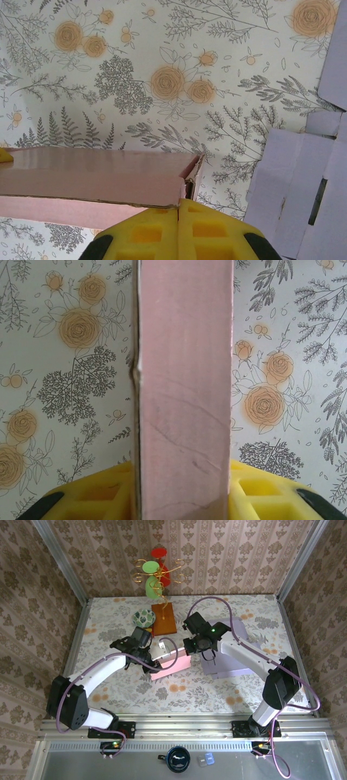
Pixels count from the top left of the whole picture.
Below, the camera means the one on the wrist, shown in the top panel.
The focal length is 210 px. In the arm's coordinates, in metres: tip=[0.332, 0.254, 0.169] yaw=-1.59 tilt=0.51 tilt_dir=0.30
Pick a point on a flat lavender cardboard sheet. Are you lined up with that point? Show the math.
Flat lavender cardboard sheet: pixel (303, 178)
Going straight down, the gripper lands at: (198, 167)
Gap right in the picture ≈ 0.105 m
Gap up in the picture ≈ -0.010 m
Picture right, in the arm's axes = (cos(yaw), sin(yaw)) = (cos(-1.59), sin(-1.59)) = (-0.019, -1.000)
Picture up, in the arm's axes = (-sin(yaw), cos(yaw)) = (1.000, -0.019)
Move = gap right × picture right + gap up × picture up = 0.105 × (-0.019, -1.000) + (-0.010) × (1.000, -0.019) = (-0.012, -0.105) m
Target = tip + move = (0.332, 0.254) + (-0.012, -0.105) = (0.320, 0.149) m
Distance to move = √((-0.012)² + (-0.105)²) = 0.106 m
Lined up (within 0.02 m)? 0.106 ≥ 0.02, so no
